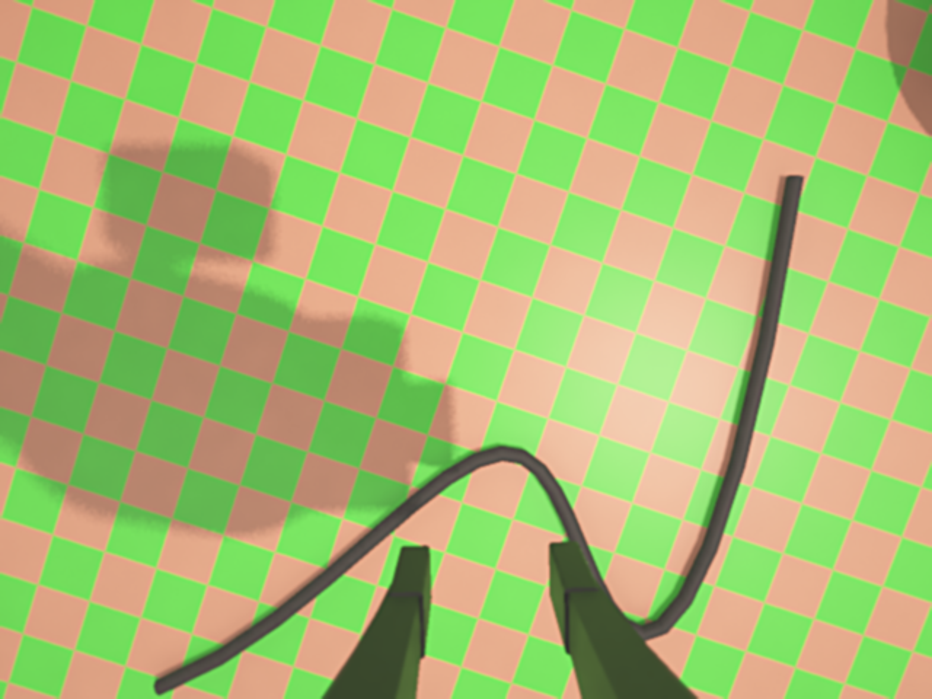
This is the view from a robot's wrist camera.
Operator: Left or right of the gripper: the spot at [450, 439]?
A) right
B) left
Robot: B
Operator: Left or right of the gripper: the spot at [912, 444]?
A) left
B) right
Robot: B
Operator: Left or right of the gripper: the spot at [146, 265]?
A) left
B) right
Robot: A
Operator: Can you tell how far the spot at [146, 265] is from the camera?
A) 20 centimeters
B) 29 centimeters
Robot: A
Operator: How far forward, along the gripper's axis, is the spot at [912, 444] from the tips of the jaws?
A) 4 centimeters
B) 17 centimeters
C) 8 centimeters
Robot: C
